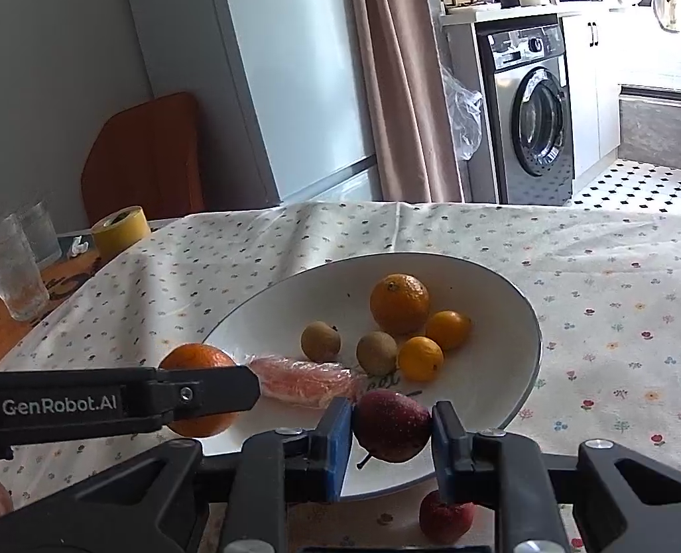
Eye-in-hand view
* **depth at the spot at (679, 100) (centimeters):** 200
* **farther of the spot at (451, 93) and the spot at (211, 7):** spot at (451, 93)
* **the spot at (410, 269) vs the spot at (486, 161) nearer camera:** spot at (410, 269)
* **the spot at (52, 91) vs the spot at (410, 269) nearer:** spot at (410, 269)
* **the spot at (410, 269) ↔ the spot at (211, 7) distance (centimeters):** 91
